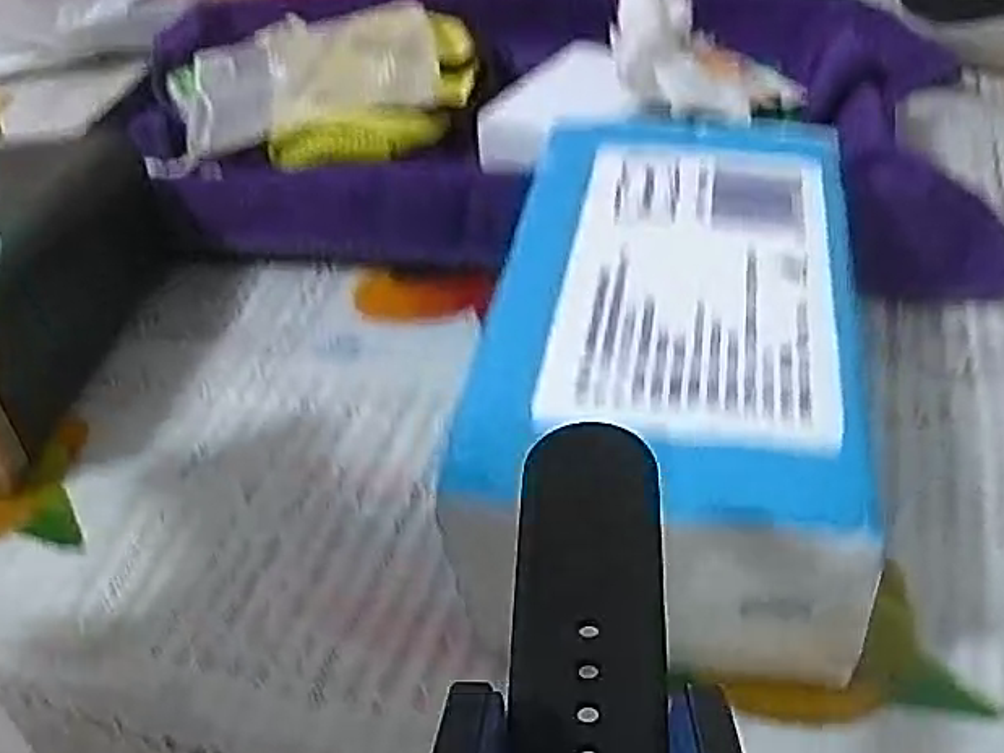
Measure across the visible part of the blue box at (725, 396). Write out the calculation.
Physical span ≈ 8.6 cm
Endpoints: (470, 373), (869, 409)
Apparent span = √((869 − 470)² + (409 − 373)²) = 401 px
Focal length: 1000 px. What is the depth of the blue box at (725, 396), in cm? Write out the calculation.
Distance = focal length × physical span ÷ apparent span = 1000 × 8.6 ÷ 401 = 21.4 cm
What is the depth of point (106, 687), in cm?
22.5
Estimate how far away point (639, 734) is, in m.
0.119
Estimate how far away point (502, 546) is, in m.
0.198
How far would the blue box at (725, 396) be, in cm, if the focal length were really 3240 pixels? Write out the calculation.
Distance = focal length × physical span ÷ apparent span = 3240 × 8.6 ÷ 401 = 69.5 cm
